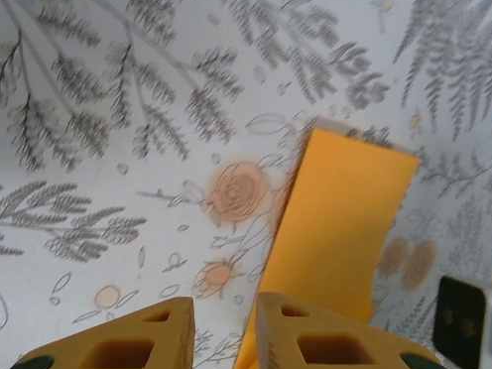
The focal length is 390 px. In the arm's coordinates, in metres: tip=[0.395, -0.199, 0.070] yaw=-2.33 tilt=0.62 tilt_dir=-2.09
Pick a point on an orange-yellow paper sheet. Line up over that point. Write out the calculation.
Orange-yellow paper sheet: at (352, 183)
Where the gripper would land: (130, 226)
Offset right in the image ~ 0.122 m
Offset up in the image ~ -0.010 m (as if seen from straight overhead; perspective puts the point's pixel above the landing spot)
Image right, in the arm's axes = (cos(yaw), sin(yaw)) = (cos(-2.33), sin(-2.33)) = (-0.688, -0.725)
Image up, in the arm's axes = (-sin(yaw), cos(yaw)) = (0.725, -0.688)
Move = offset right * image right + offset up * image up = 0.122 * (-0.688, -0.725) + (-0.010) * (0.725, -0.688) = (-0.091, -0.082) m
New position = tip + move = (0.395, -0.199) + (-0.091, -0.082) = (0.304, -0.281) m
Length of the move = sqrt((-0.091)**2 + (-0.082)**2) = 0.122 m
Lined up to begin with (within 0.02 m)? 0.122 >= 0.02, so no
